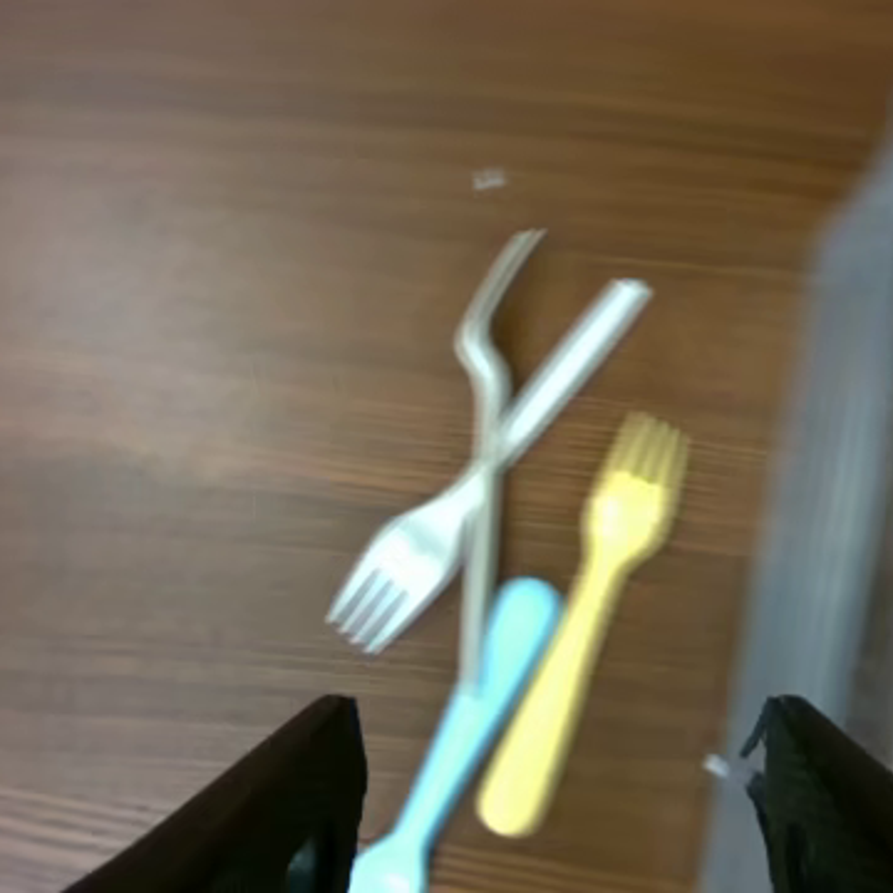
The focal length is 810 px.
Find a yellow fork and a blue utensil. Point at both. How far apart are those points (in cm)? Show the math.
Yellow fork: pixel (631, 504), depth ≈ 29.1 cm
Blue utensil: pixel (509, 648), depth ≈ 29.1 cm
Difference in the image plane ≈ 6.8 cm
Depth difference = 29.1 - 29.1 = 0.0 cm
Distance = √(difference in the image plane² + depth difference²) = √(6.8² + 0.0²) = 6.8 cm
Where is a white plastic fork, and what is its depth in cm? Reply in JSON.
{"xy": [405, 569], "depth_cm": 28.2}
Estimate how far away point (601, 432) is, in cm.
30.4
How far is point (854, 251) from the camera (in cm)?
31.1
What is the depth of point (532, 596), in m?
0.29
